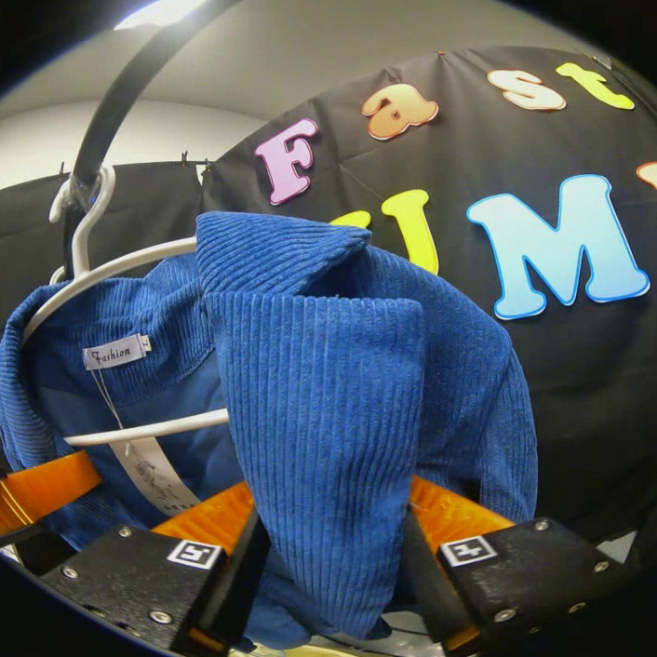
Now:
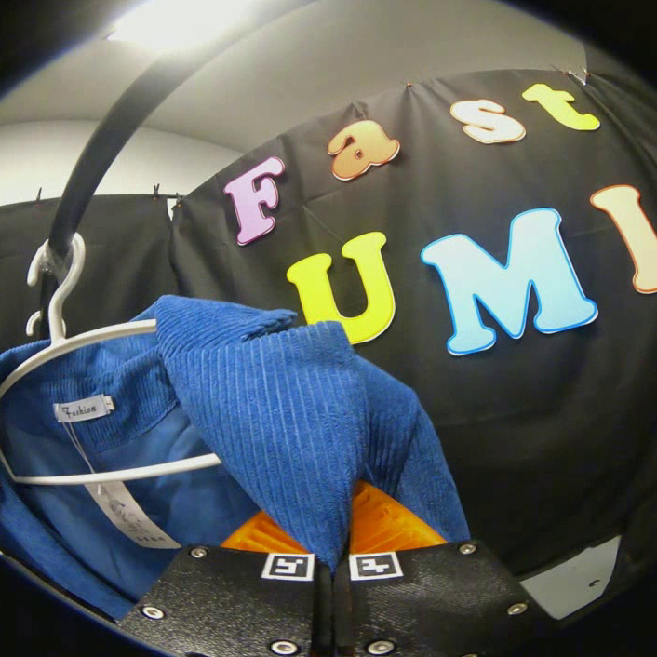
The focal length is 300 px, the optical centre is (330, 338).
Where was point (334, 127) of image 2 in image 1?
[367, 91]
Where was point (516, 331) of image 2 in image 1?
[567, 298]
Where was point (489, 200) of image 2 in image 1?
[535, 163]
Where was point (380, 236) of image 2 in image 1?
[422, 194]
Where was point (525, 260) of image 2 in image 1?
[576, 224]
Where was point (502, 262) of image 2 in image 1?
[553, 225]
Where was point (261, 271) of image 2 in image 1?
hidden
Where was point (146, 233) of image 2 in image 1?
[175, 197]
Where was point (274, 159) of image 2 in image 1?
[306, 121]
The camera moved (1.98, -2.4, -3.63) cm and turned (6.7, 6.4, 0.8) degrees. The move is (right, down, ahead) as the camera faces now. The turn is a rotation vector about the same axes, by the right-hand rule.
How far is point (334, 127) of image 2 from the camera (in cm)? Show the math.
Match in image 1: (367, 91)
Lens distortion: too large to triangulate
Depth by eye ≈ 73.5 cm
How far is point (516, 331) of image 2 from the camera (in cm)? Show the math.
Match in image 1: (567, 298)
Lens distortion: too large to triangulate
Depth by eye ≈ 56.9 cm
